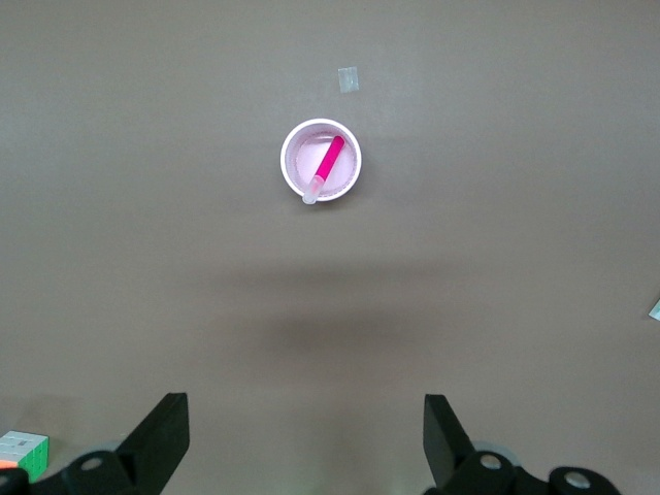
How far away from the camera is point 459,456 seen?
11.2cm

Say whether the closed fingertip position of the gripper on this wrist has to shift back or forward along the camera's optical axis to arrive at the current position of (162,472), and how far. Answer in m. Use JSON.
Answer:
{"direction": "back", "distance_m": 0.036}

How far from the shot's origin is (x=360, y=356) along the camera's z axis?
58.6 cm

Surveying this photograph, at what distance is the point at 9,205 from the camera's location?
21.63 inches

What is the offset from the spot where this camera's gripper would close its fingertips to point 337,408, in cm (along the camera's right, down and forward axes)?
(1.7, 17.6, 44.1)

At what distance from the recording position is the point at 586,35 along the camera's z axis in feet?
1.610

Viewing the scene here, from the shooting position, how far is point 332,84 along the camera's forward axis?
20.03 inches

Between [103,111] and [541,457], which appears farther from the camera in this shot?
[541,457]

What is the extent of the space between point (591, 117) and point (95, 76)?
0.643 meters

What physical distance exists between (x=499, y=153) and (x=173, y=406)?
507 millimetres

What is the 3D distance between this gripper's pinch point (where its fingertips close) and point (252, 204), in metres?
0.412

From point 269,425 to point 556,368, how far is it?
438 millimetres

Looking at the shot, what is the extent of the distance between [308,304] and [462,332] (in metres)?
0.225

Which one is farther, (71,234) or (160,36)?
(71,234)

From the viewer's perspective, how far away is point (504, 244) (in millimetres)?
548

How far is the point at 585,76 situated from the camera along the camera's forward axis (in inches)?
19.71

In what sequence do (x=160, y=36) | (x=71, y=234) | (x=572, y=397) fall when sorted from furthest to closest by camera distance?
(x=572, y=397), (x=71, y=234), (x=160, y=36)

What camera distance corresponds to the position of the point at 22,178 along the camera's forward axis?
0.541 m

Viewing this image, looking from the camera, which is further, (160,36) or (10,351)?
(10,351)

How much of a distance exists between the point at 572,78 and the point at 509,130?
0.097 m

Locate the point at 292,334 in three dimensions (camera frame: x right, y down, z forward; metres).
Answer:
(-0.059, 0.120, 0.581)

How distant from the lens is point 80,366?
59.9cm

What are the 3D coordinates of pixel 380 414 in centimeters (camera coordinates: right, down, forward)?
(7.1, 24.6, 60.5)

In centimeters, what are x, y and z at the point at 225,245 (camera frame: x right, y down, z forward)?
(-15.0, -0.8, 55.5)

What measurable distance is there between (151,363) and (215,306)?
0.137 metres

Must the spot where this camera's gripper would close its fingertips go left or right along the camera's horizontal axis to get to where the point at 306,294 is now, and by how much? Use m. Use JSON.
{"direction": "left", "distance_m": 0.027}

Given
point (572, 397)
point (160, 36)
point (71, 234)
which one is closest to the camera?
point (160, 36)
